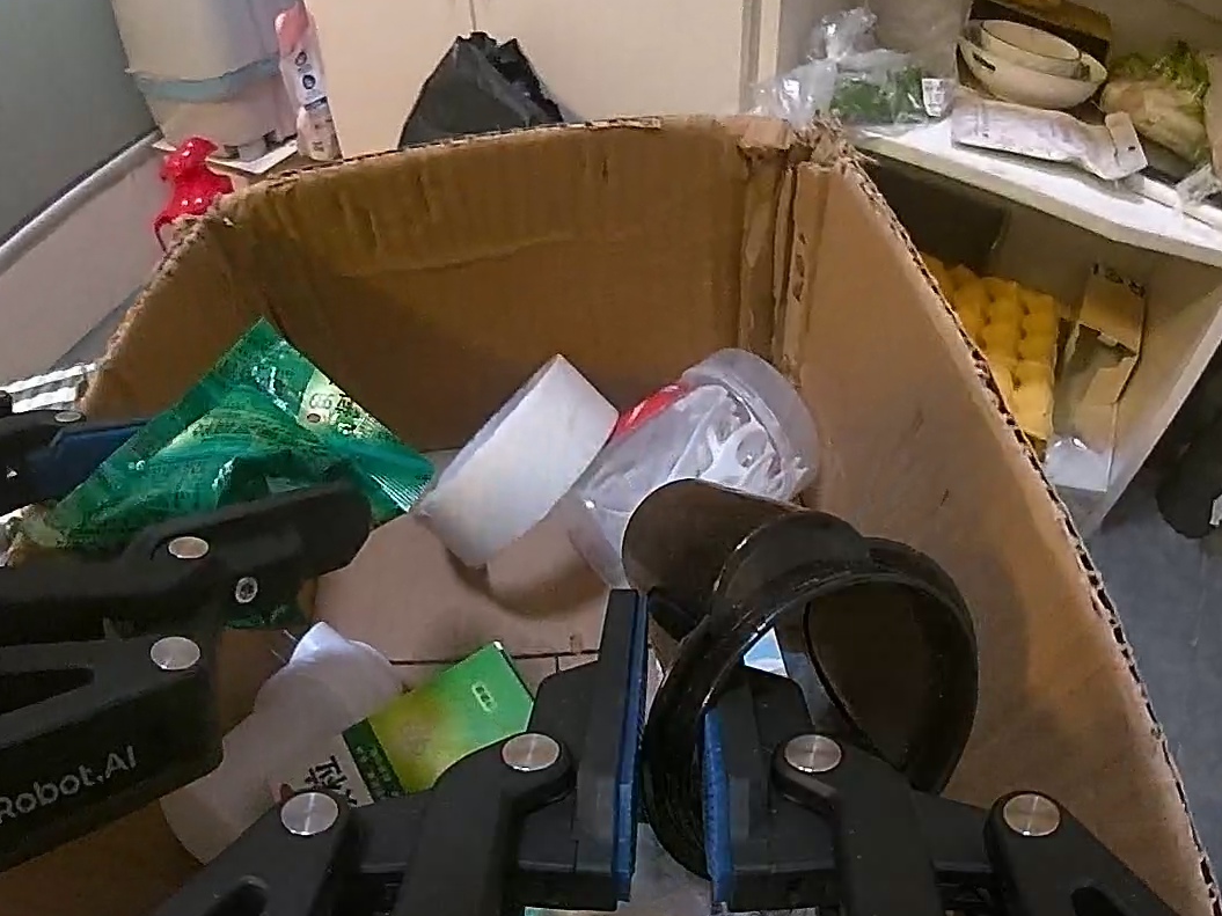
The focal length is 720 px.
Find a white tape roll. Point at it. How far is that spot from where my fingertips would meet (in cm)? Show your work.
Where the fingertips would meet: at (672, 625), depth: about 12.9 cm
White tape roll: at (518, 474), depth: about 22.3 cm
Forward = object depth - fingertip depth = 22.3 - 12.9 = 9.4 cm
Right of the fingertips: about -4.8 cm
Down from the fingertips: about -2.2 cm
Total distance = sqrt(forward^2 + right^2 + down^2) = sqrt(9.4^2 + (-4.8)^2 + (-2.2)^2) = 10.8 cm
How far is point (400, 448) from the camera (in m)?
0.149
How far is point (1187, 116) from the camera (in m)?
0.514
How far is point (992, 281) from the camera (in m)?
0.861
